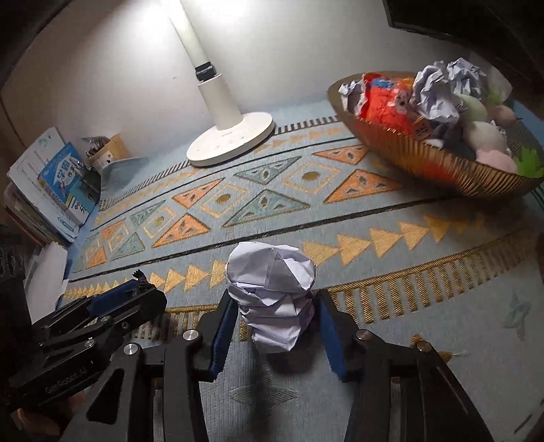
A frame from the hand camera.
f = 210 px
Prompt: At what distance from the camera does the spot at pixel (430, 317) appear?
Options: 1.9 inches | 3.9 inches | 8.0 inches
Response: 3.9 inches

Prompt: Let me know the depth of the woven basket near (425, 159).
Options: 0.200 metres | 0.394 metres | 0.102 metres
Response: 0.102 metres

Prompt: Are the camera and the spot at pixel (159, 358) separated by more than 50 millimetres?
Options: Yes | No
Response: Yes

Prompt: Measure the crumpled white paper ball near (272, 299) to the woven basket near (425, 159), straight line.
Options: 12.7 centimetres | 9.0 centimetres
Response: 12.7 centimetres

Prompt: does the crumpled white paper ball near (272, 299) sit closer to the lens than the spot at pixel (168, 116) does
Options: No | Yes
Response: Yes

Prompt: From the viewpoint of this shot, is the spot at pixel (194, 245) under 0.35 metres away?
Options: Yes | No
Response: Yes

